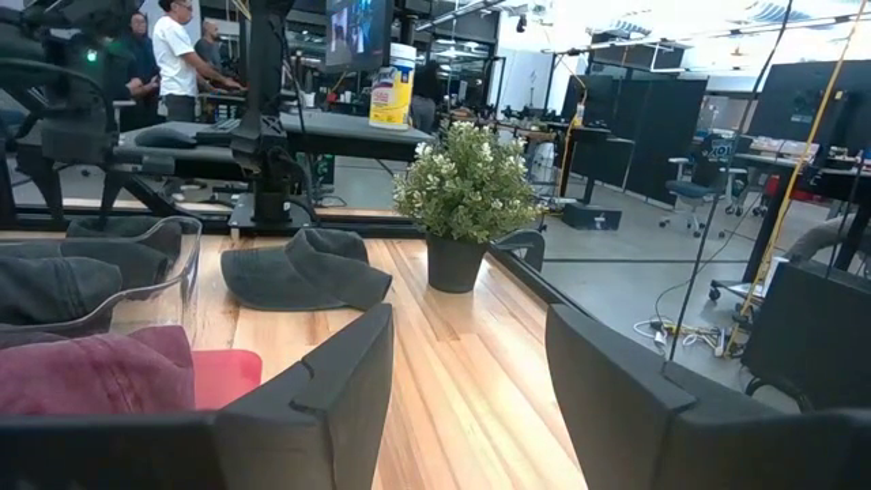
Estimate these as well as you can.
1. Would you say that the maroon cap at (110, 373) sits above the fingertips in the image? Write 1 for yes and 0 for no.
0
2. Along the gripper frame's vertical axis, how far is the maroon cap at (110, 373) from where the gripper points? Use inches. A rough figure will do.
down by 3
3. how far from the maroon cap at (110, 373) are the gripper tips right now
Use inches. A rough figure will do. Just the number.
8
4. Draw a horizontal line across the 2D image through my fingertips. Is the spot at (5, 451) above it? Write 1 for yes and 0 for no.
0
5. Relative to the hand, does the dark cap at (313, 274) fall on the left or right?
left
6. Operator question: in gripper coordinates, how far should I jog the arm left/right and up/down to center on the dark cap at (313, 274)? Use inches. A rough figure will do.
left by 6, then down by 6
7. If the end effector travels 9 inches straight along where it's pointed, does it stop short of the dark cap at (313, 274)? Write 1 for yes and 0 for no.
1
